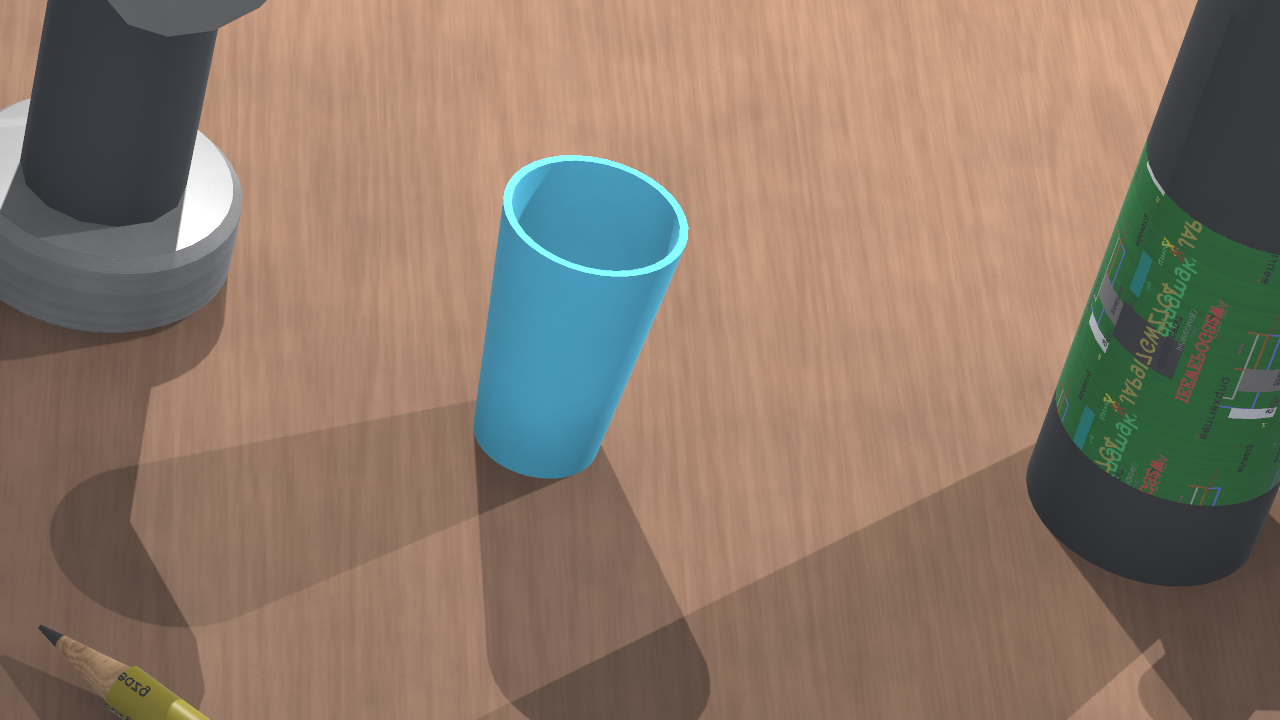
Question: Checking: how far is the cup located at x=570, y=307 from my camera right now?
Answer: 1.59 m

Question: What distance is the surface at x=843, y=257 from the camera at?
Answer: 1.78 m

Question: Is the surface at x=1089, y=496 at less than 1.2 m from the camera?
Answer: no

Question: Guess how far the surface at x=165, y=13 is from the lens.
Answer: 1.57 m

